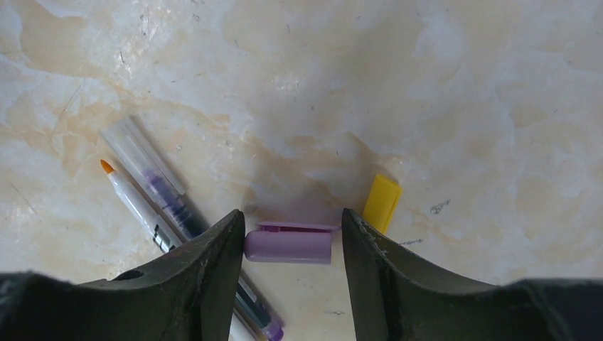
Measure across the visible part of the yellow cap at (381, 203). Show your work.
Physical size ≈ 1.3 cm
Edges: (368, 198), (395, 209)
Size in pixels = √((395 - 368)² + (209 - 198)²) = 29 px
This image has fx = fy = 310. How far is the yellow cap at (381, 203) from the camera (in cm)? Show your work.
Depth = focal length · physical size / size in pixels = 310 · 1.3 / 29 = 13.9 cm
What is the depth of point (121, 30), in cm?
12.8
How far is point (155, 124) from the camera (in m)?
0.141
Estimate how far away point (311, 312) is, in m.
0.173
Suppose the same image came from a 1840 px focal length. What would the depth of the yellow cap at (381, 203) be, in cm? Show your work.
Depth = focal length · physical size / size in pixels = 1840 · 1.3 / 29 = 82.5 cm
